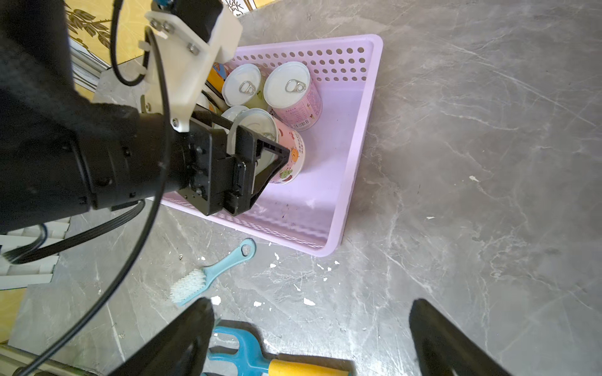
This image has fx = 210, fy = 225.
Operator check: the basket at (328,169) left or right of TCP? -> right
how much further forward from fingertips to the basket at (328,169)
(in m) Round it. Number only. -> 0.24
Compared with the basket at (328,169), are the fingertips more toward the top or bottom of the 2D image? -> bottom
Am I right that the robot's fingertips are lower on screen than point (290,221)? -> yes
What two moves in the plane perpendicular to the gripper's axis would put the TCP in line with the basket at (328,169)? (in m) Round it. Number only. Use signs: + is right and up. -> 0.03, -0.03
